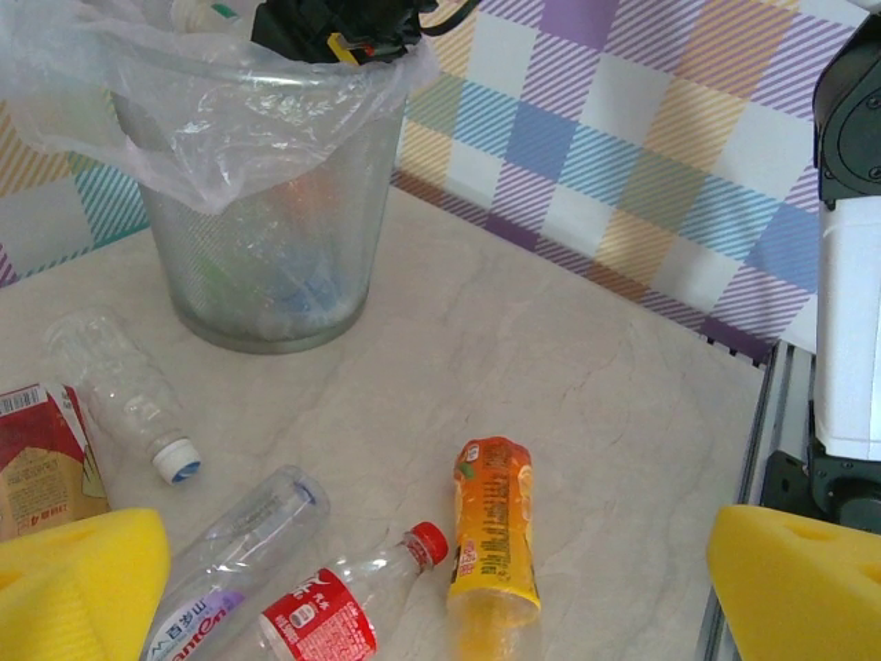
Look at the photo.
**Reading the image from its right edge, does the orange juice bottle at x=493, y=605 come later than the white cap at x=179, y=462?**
no

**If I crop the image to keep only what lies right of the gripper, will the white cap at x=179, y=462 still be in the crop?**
no

